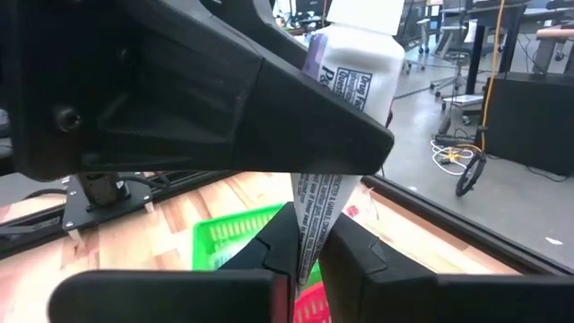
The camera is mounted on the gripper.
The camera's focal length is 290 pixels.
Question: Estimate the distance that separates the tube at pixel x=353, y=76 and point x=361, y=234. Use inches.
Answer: About 1.6 in apart.

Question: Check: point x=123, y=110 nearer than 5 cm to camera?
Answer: No.

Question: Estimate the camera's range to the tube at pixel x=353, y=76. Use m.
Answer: That's 0.069 m.

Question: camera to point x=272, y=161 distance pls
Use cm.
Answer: 7.2 cm, roughly.

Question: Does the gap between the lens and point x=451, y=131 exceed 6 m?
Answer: No.

